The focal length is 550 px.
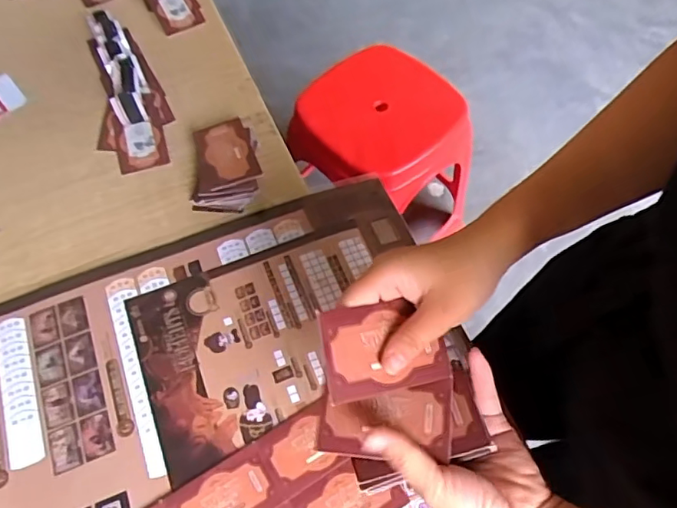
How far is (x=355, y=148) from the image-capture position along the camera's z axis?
1018mm

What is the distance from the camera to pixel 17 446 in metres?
0.47

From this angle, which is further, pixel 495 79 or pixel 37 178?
pixel 495 79

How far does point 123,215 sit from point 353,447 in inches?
14.63

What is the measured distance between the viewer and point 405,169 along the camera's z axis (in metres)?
0.99

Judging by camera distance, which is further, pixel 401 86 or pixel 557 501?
pixel 401 86

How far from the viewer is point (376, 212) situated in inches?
23.28

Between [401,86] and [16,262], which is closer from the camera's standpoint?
[16,262]

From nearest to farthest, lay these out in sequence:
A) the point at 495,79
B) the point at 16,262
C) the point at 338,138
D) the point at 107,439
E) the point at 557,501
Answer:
1. the point at 557,501
2. the point at 107,439
3. the point at 16,262
4. the point at 338,138
5. the point at 495,79

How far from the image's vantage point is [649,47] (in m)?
1.86

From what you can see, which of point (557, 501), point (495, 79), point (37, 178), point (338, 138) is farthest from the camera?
point (495, 79)

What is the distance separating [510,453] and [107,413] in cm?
34.0

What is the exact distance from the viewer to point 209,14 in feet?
2.43

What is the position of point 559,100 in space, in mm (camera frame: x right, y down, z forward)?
(698, -487, 1748)

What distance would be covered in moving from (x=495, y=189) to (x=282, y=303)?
124.8 centimetres

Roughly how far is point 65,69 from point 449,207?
106.8cm

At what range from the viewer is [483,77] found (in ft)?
5.90

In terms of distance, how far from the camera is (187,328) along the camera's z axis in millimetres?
521

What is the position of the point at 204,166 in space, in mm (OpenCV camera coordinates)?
(-139, -91, 573)

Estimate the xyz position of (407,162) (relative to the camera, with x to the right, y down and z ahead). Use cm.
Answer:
(12.4, -16.5, 99.4)

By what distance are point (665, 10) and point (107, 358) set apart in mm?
2143

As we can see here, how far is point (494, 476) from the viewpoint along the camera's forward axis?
1.107 ft

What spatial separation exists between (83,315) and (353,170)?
605 mm
